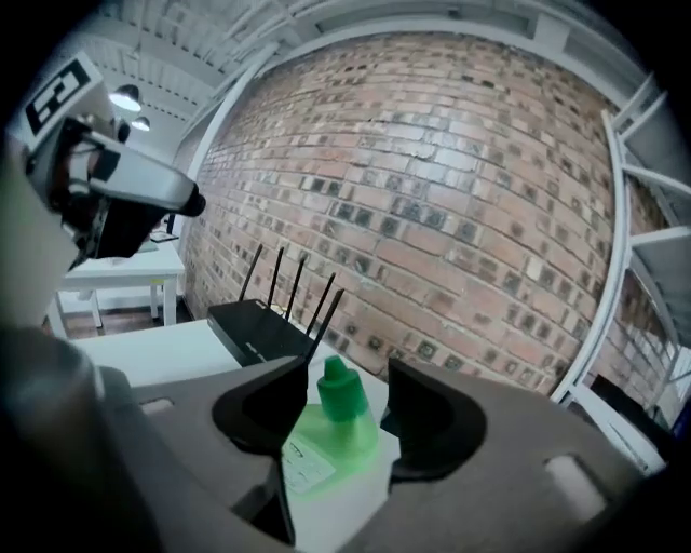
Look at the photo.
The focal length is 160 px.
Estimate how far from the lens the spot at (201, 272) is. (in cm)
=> The camera is 90.3 cm from the spot at (201, 272).
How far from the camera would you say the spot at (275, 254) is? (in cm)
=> 57.4 cm from the camera.
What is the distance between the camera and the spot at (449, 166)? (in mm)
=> Roughly 333 mm.
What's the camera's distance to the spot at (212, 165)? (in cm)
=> 92.9 cm from the camera.
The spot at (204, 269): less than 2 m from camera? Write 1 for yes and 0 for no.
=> 1
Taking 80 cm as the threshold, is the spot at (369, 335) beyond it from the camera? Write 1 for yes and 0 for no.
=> 0
